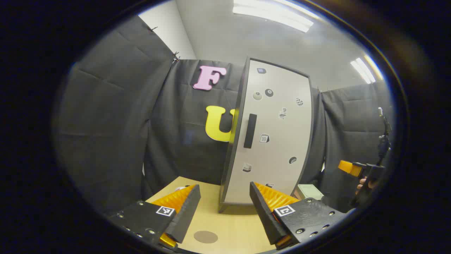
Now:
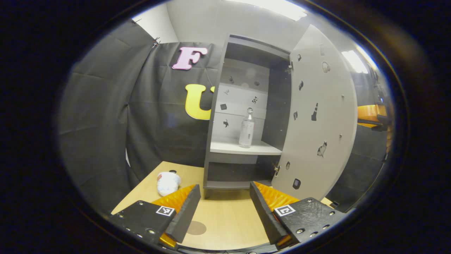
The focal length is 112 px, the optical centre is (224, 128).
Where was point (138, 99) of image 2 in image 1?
[159, 116]
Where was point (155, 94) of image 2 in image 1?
[177, 113]
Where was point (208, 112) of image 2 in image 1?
[228, 134]
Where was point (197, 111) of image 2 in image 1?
[216, 133]
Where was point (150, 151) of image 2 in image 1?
[168, 166]
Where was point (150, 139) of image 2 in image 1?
[169, 154]
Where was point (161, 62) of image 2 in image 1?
[182, 80]
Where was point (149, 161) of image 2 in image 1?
[166, 175]
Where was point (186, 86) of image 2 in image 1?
[207, 108]
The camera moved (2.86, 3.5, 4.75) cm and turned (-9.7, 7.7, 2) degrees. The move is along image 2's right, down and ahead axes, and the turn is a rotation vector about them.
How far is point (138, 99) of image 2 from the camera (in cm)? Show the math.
Match in image 1: (159, 116)
Lens distortion: too large to triangulate
Estimated depth ≈ 72.1 cm
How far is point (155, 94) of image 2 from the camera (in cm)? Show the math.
Match in image 1: (177, 113)
Lens distortion: too large to triangulate
Estimated depth ≈ 76.5 cm
